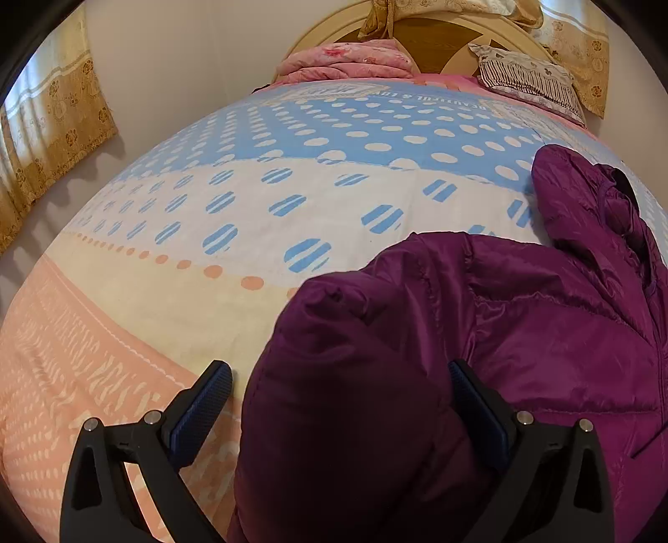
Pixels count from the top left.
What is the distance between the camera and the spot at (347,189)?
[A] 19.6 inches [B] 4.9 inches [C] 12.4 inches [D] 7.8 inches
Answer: [D]
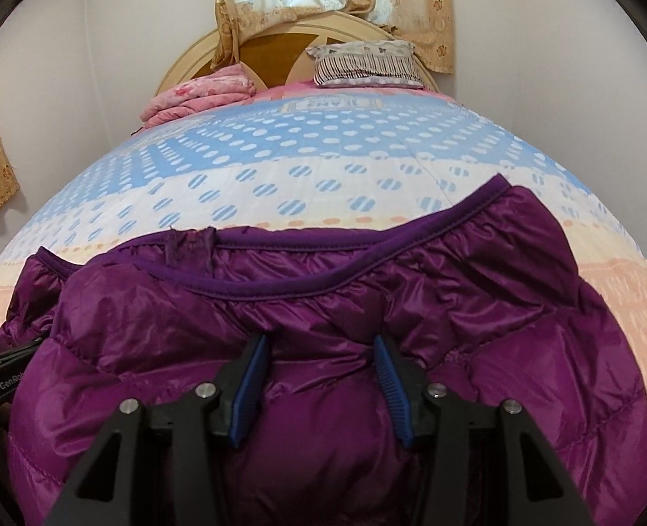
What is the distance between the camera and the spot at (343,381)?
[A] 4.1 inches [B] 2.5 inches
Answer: [A]
